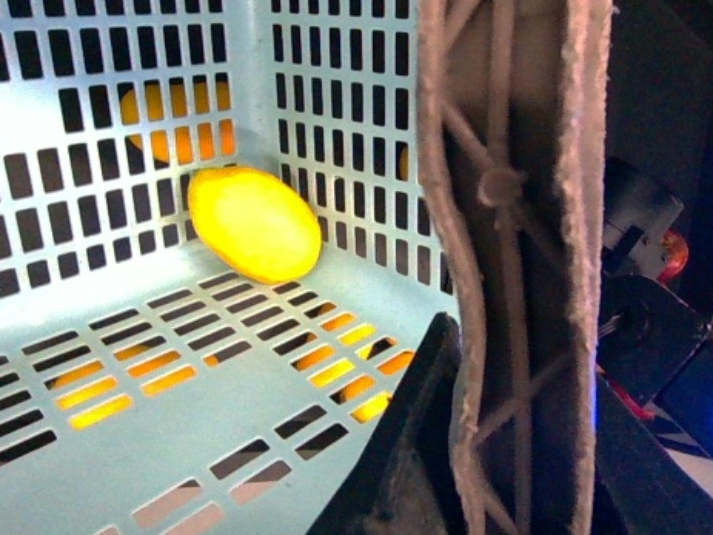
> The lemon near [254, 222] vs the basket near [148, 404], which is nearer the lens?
The basket
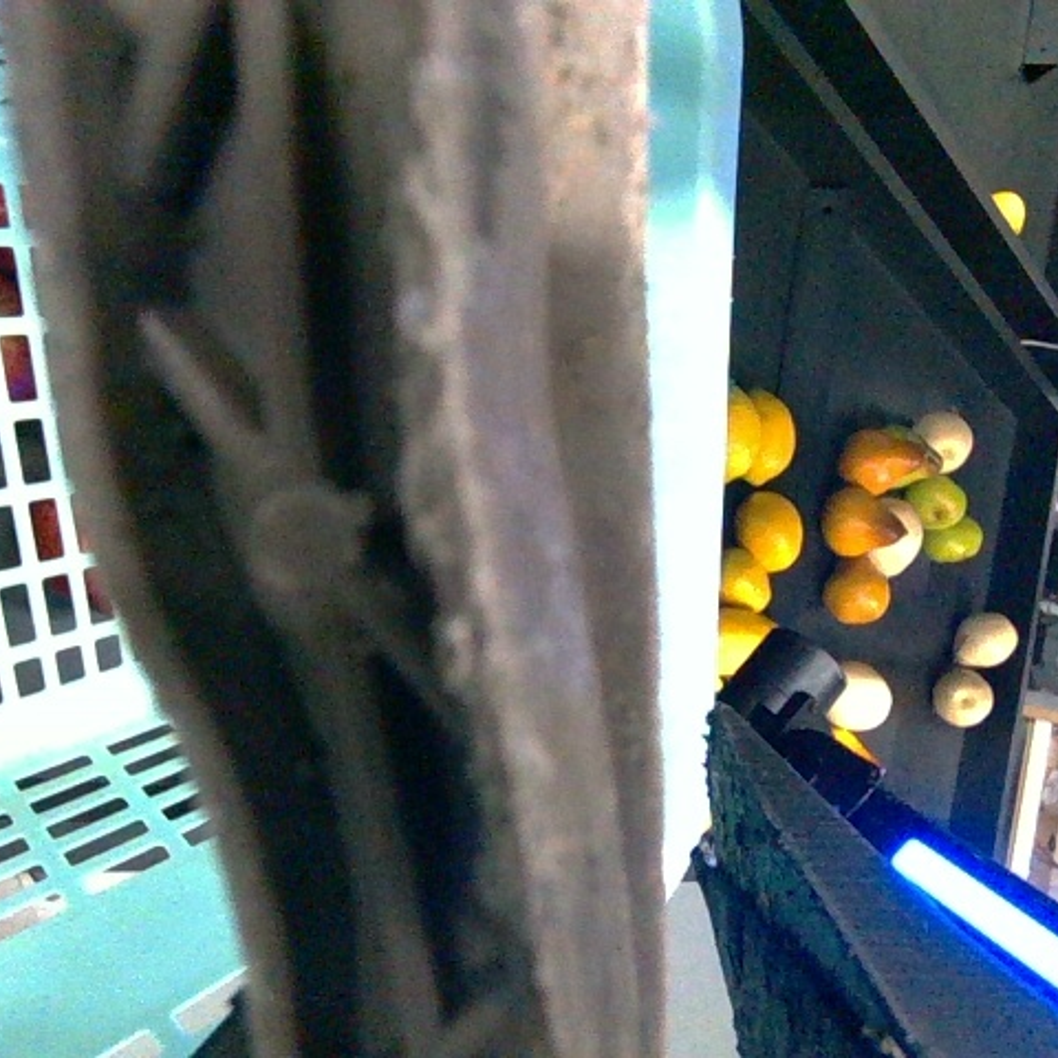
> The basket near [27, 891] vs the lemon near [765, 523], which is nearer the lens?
The basket
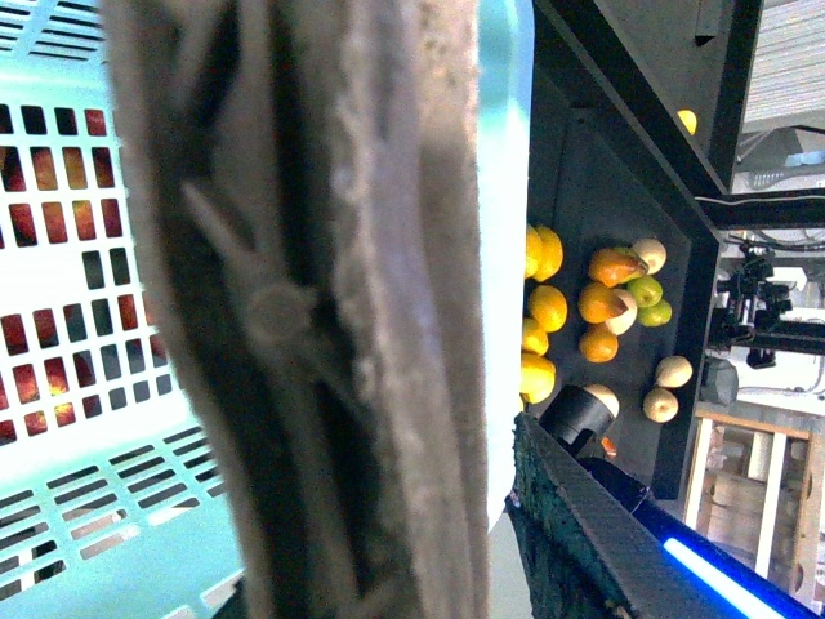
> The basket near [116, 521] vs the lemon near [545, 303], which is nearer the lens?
The basket
